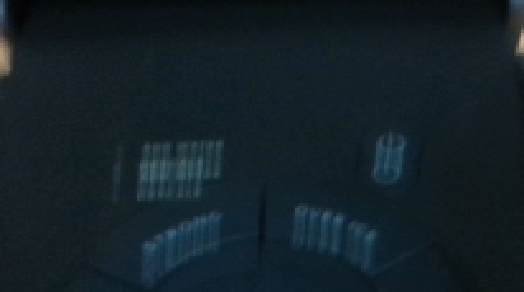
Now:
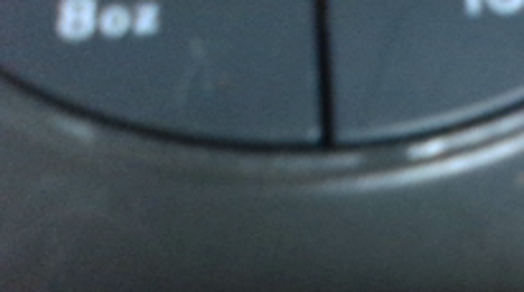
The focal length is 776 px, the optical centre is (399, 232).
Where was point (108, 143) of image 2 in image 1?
out of view
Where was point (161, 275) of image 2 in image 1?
out of view
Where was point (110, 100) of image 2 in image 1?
out of view
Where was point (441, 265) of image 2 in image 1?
out of view
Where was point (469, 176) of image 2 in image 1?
out of view
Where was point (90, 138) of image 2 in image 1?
out of view
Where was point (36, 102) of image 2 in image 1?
out of view
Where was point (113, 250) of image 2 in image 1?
out of view
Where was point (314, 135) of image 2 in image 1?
out of view
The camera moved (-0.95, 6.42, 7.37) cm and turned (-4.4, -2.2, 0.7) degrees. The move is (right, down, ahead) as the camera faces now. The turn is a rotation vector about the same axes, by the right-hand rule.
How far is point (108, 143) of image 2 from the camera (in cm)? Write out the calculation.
Match in image 1: out of view, so can't triangulate
Depth ≈ 4.8 cm
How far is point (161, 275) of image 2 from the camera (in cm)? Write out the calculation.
Match in image 1: out of view, so can't triangulate
Depth ≈ 4.5 cm
